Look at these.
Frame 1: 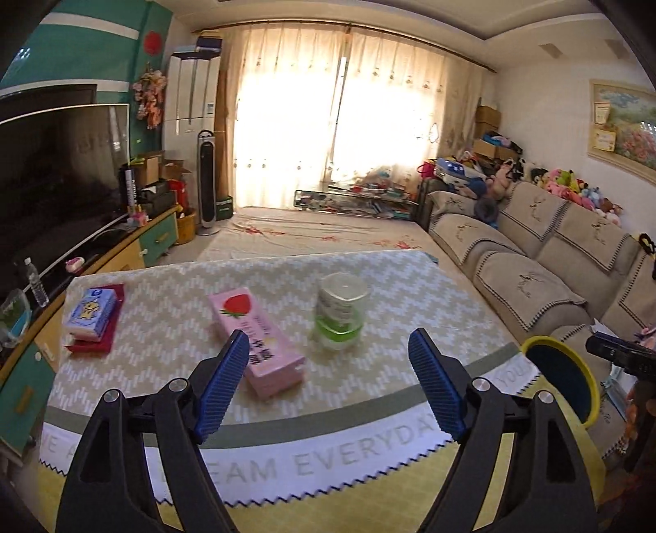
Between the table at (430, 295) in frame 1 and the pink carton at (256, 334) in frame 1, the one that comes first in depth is the pink carton.
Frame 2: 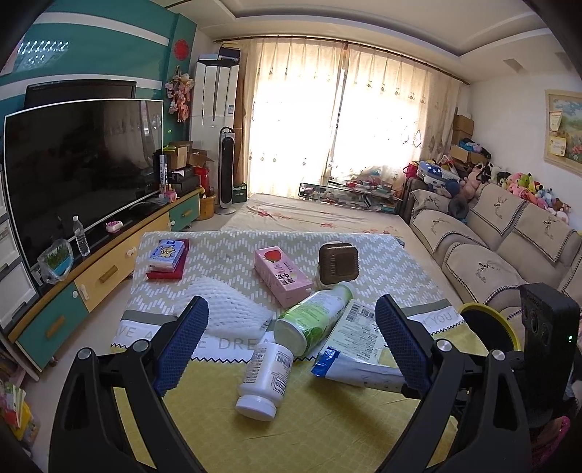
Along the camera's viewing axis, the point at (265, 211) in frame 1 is 7.7ft out.
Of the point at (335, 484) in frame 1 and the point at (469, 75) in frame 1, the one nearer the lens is the point at (335, 484) in frame 1.
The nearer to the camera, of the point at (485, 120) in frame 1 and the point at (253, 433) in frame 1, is the point at (253, 433) in frame 1.
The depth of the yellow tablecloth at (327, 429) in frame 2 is 0.6ft.
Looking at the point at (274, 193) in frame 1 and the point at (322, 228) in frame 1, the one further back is the point at (274, 193) in frame 1.
